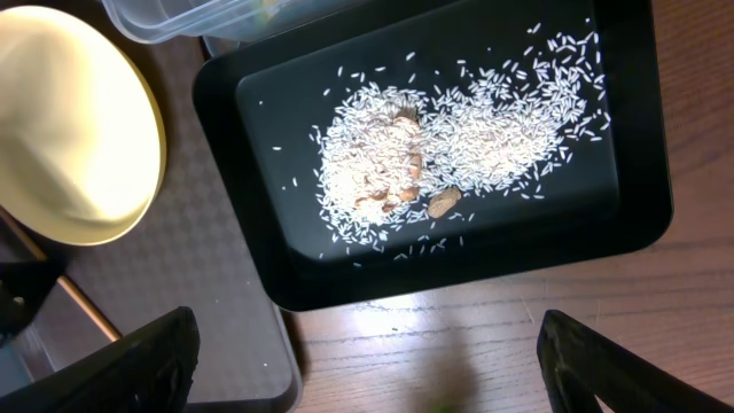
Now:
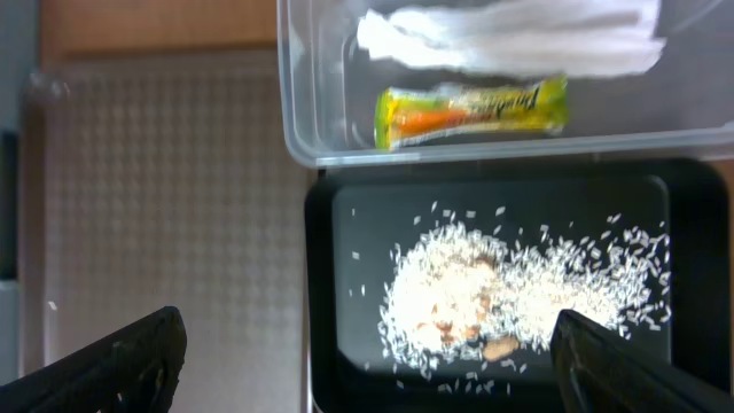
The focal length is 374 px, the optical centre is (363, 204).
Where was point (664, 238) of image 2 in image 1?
[592, 36]
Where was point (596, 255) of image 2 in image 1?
[522, 77]
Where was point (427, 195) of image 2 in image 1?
[330, 62]
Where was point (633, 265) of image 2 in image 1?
[563, 77]
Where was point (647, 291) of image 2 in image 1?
[582, 103]
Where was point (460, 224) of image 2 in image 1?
[372, 84]
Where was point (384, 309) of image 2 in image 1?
[321, 196]
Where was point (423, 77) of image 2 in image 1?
out of view
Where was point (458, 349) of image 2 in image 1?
[403, 216]
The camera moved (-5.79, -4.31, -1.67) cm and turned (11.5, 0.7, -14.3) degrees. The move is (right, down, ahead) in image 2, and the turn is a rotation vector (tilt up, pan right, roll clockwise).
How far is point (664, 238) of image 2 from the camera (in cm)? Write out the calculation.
Match in image 1: (592, 36)
Lens distortion: small
Corrected for the turn = (592, 36) rotated by (-11.5, -0.7, 14.3) degrees = (598, 176)
Shift in x = 598 − 664 = -66 px
Pixels from centre = 598 − 363 = 235 px
Depth = (focal length × move right − pixels from centre × move ahead) ÷ shift = (374 × (-5.79) − 235 × (-1.67)) ÷ (-66) = (-2165.46 − (-392.45)) ÷ (-66) = -1773.01 ÷ (-66) = 26.9 cm
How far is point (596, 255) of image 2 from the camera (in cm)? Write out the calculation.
Match in image 1: (522, 77)
Lens distortion: small
Corrected for the turn = (522, 77) rotated by (-11.5, -0.7, 14.3) degrees = (527, 196)
Shift in x = 527 − 596 = -69 px
Pixels from centre = 527 − 363 = 164 px
Depth = (focal length × move right − pixels from centre × move ahead) ÷ shift = (374 × (-5.79) − 164 × (-1.67)) ÷ (-69) = (-2165.46 − (-273.88)) ÷ (-69) = -1891.58 ÷ (-69) = 27.4 cm
